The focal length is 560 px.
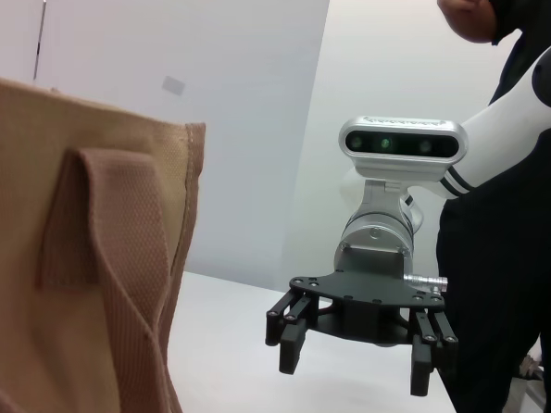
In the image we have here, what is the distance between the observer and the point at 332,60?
184.9cm

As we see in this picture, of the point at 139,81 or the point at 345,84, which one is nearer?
the point at 139,81

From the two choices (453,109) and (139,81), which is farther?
(453,109)

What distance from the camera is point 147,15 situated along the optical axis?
0.818 meters

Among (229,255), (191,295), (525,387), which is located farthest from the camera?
(525,387)

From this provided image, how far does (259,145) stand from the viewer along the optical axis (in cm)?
84.2

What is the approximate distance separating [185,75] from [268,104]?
0.418 ft

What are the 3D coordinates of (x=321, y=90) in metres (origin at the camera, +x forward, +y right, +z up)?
(1.870, 0.153, 0.385)

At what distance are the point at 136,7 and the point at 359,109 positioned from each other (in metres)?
1.172

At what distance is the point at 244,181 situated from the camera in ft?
2.796

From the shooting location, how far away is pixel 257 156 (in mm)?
845

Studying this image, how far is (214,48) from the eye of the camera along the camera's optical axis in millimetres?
821

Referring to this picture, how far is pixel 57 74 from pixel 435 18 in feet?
4.480

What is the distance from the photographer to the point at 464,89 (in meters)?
1.879

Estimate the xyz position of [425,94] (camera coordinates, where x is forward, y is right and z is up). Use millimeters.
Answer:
(1878, 495, 369)

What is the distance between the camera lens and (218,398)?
495 millimetres

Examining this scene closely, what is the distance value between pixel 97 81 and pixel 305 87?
0.304 metres

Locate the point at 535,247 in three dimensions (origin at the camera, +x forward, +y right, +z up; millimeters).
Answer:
(981, 448, -71)

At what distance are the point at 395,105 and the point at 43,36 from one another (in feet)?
4.229

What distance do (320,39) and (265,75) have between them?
3.70 inches

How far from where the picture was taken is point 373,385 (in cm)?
57.9

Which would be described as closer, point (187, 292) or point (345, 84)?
point (187, 292)

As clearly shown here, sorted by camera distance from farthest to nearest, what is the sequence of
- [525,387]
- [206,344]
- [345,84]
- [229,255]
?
[525,387] > [345,84] > [229,255] > [206,344]
